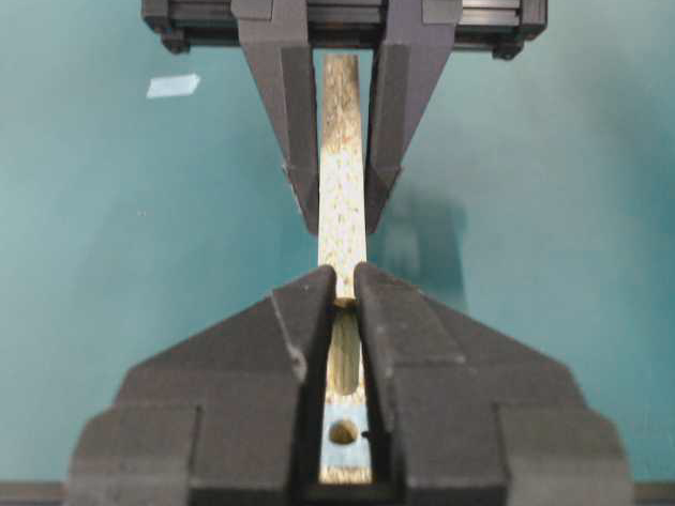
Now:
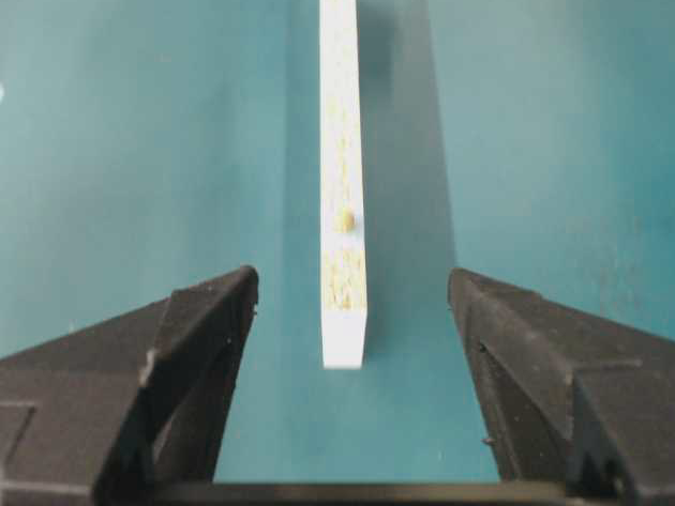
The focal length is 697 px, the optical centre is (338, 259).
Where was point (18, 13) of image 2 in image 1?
out of view
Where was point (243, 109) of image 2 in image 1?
[224, 269]
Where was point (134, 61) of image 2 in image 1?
[102, 217]
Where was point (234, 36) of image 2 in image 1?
[218, 190]
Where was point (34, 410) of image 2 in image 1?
on the gripper
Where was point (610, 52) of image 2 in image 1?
[652, 202]
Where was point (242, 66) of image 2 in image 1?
[226, 222]
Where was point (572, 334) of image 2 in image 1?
on the gripper
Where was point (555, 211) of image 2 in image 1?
[615, 390]
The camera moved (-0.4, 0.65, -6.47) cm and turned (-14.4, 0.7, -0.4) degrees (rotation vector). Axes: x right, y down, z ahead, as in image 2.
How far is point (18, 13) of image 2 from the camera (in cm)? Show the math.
In image 1: out of view, so can't triangulate
Depth: about 38.7 cm
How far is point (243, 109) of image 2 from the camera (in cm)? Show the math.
In image 1: (224, 269)
Lens distortion: small
Corrected for the turn = (224, 269) rotated by (14.4, -0.7, 0.4) degrees = (212, 90)
Disparity in x = 212 - 243 = -31 px
Pixels from centre = 212 - 338 = -126 px
Depth = (focal length * move right - pixels from centre * move ahead) / disparity = (697 * (-0.4) - (-126) * (-6.47)) / (-31) = (-278.8 - 815.22) / (-31) = -1094.02 / (-31) = 35.3 cm
